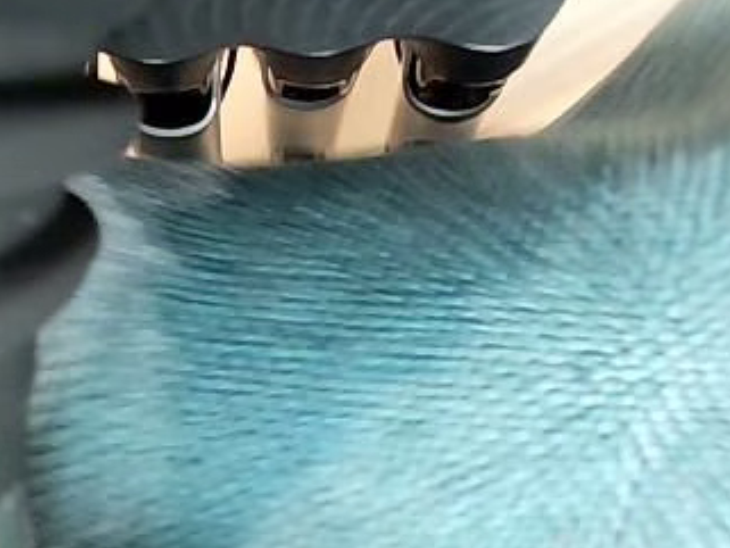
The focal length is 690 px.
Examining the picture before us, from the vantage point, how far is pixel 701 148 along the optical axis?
0.113 meters

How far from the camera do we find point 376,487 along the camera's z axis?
0.097 metres

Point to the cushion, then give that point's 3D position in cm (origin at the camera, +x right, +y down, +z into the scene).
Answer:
[549, 374], at (2.6, 1.5, 10.8)

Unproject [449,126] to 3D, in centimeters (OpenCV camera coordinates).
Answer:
(1.6, -2.9, 14.3)

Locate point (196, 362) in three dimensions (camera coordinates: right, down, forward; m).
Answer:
(-0.024, 0.013, 0.095)

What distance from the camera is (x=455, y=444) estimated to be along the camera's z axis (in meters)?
0.103

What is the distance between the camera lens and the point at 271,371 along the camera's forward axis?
0.319ft

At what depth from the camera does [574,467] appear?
0.108 m

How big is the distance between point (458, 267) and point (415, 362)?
15 millimetres

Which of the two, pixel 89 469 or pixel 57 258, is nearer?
pixel 57 258

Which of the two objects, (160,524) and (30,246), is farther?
(160,524)

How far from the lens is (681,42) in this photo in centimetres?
13.0

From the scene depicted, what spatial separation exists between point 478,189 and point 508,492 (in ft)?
0.148

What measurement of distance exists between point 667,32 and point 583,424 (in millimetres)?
63

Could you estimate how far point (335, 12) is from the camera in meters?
0.085

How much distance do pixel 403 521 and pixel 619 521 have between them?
0.032m

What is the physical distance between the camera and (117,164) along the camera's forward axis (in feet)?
0.317

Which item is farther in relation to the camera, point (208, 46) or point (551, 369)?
point (551, 369)
